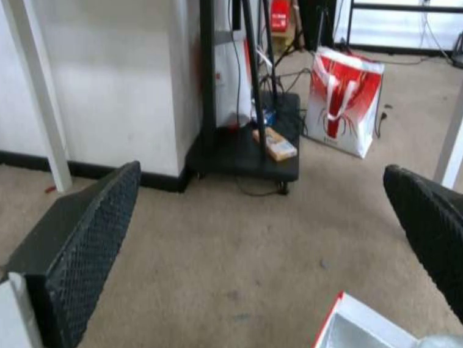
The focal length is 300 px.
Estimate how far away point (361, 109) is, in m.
1.19
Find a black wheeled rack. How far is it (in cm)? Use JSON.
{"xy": [229, 151], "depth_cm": 111.8}
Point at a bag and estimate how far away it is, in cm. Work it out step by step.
Pixel: (345, 84)
Edges: (309, 96), (377, 108)
Size in the image = √((377 - 309)² + (108 - 96)²) = 69 px
Actual size ≈ 28.1 cm
Depth = focal length · actual size / size in the image = 300 · 28.1 / 69 = 122.2 cm
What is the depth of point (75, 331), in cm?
7.3
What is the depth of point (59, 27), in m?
0.93
